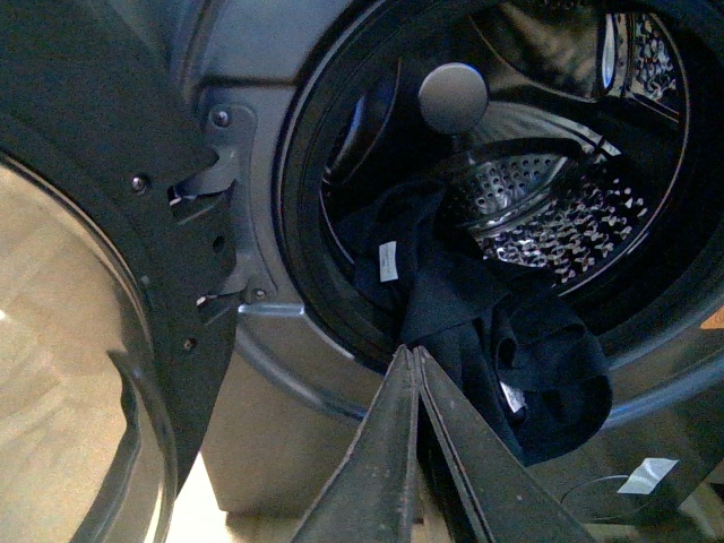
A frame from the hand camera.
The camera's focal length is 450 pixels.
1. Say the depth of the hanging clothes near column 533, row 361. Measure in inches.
16.9 in
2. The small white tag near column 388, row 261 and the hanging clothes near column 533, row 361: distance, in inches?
6.7 in
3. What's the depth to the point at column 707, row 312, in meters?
0.394 m
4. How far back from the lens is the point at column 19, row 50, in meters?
0.172 m
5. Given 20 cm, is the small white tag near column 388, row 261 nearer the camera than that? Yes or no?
no
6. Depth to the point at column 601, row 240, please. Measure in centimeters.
65.9 cm
